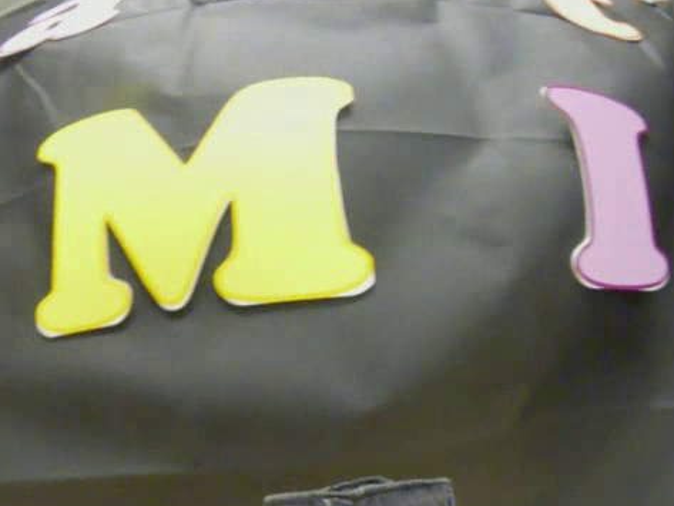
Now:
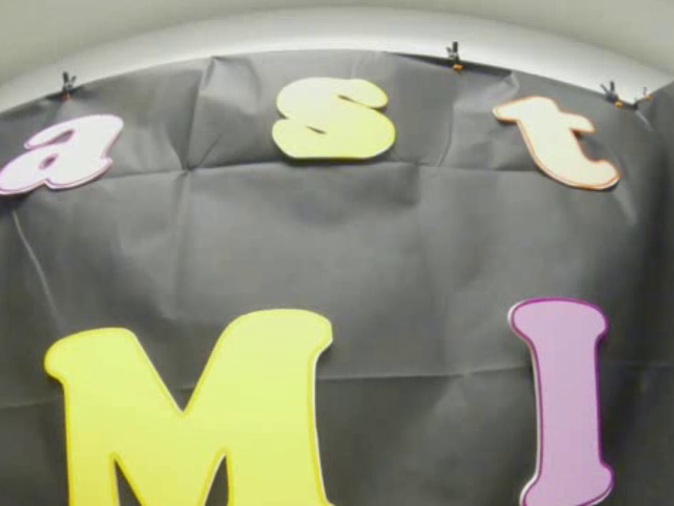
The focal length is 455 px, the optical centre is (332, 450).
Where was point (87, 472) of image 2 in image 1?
[75, 240]
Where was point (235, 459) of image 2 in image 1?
[243, 203]
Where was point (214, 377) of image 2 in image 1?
[221, 130]
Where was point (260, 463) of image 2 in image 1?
[271, 206]
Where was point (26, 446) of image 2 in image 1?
[13, 233]
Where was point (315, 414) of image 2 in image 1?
[335, 159]
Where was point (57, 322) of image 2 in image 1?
[55, 123]
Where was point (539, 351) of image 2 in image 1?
[579, 127]
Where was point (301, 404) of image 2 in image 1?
[319, 149]
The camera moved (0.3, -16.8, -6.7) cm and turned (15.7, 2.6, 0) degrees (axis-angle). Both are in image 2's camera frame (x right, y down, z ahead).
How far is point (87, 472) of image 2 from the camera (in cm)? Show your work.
Match in image 1: (75, 240)
Lens distortion: too large to triangulate
Depth by eye ~ 48.7 cm
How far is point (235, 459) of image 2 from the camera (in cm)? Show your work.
Match in image 1: (243, 203)
Lens distortion: too large to triangulate
Depth by eye ~ 50.5 cm
